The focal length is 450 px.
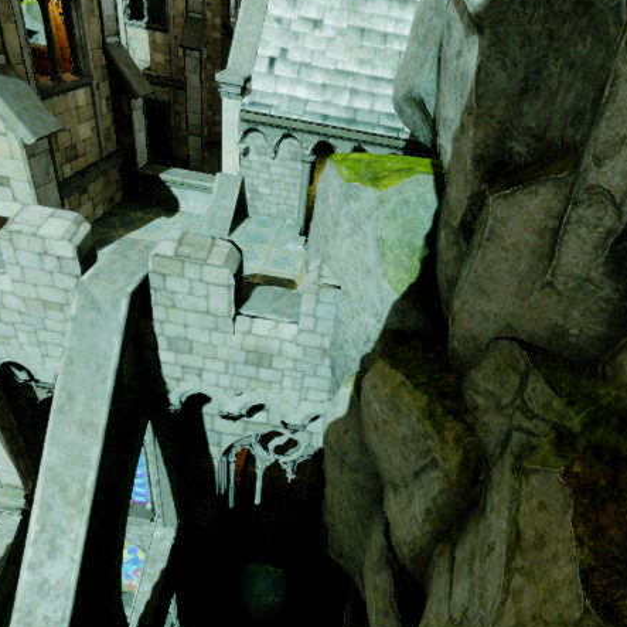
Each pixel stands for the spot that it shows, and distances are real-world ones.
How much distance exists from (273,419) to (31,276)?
5434 mm

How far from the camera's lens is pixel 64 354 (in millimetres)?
7257

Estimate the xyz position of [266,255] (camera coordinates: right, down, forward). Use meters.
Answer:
(-1.18, -1.53, 11.88)

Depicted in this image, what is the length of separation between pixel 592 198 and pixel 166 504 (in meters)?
12.6

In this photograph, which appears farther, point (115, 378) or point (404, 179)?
point (115, 378)

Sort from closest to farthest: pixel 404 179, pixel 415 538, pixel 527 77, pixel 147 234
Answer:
1. pixel 527 77
2. pixel 415 538
3. pixel 404 179
4. pixel 147 234

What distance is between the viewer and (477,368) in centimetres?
484

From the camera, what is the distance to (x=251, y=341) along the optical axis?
789 cm

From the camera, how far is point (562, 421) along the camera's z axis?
12.4 ft

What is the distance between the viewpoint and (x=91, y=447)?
7263mm

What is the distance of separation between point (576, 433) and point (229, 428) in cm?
828

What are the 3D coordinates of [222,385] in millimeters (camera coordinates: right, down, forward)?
(-1650, 1323, 8588)

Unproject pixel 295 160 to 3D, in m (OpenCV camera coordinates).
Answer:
(-0.48, -4.22, 12.37)

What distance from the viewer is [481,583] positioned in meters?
3.83

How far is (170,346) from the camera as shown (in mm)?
8154

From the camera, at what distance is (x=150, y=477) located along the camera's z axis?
42.0ft

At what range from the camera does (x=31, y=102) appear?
28.0 ft

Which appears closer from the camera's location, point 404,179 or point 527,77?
point 527,77

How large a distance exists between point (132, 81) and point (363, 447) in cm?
1069

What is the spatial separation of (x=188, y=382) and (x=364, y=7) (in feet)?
35.4

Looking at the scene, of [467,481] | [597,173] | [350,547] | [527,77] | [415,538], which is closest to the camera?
[597,173]

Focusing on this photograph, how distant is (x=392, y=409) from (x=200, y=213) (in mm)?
9727

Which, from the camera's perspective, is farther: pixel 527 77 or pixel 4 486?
pixel 4 486
